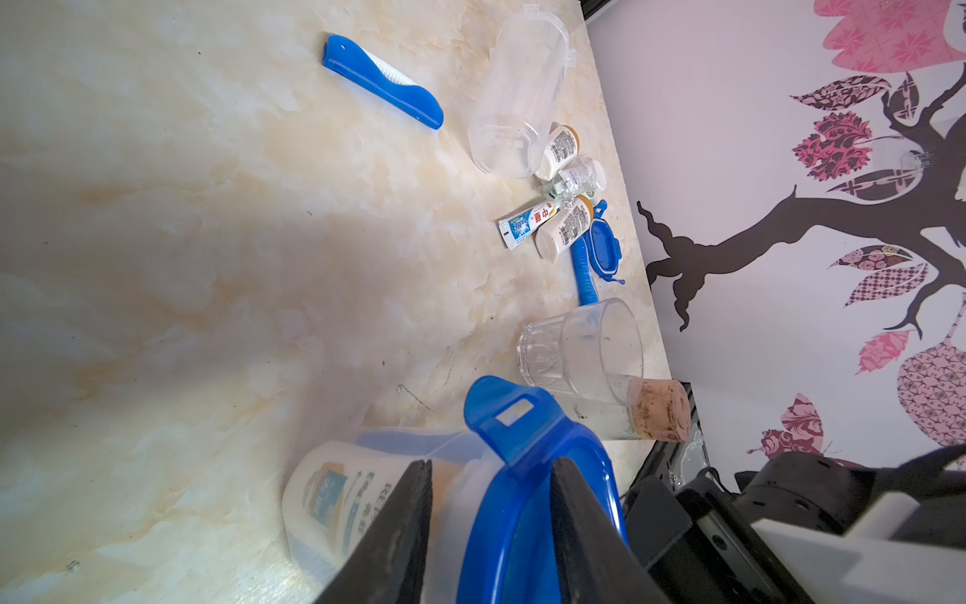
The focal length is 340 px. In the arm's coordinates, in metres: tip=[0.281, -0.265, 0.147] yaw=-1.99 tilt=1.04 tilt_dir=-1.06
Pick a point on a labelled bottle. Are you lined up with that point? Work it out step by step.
Labelled bottle: pixel (335, 497)
Going straight down, the gripper lands at: (487, 480)
Error right in the picture ≈ -0.007 m
Error up in the picture ≈ -0.016 m
Picture right, in the arm's axes = (cos(yaw), sin(yaw)) = (cos(-1.99), sin(-1.99)) = (-0.407, -0.913)
Picture up, in the arm's axes = (-sin(yaw), cos(yaw)) = (0.913, -0.407)
Move = error right × picture right + error up × picture up = -0.007 × (-0.407, -0.913) + (-0.016) × (0.913, -0.407) = (-0.012, 0.013) m
Goal = tip + move = (0.281, -0.265) + (-0.012, 0.013) = (0.269, -0.252) m
Length of the move = √((-0.012)² + 0.013²) = 0.018 m
Lined up (within 0.02 m)? 0.018 < 0.02, so yes
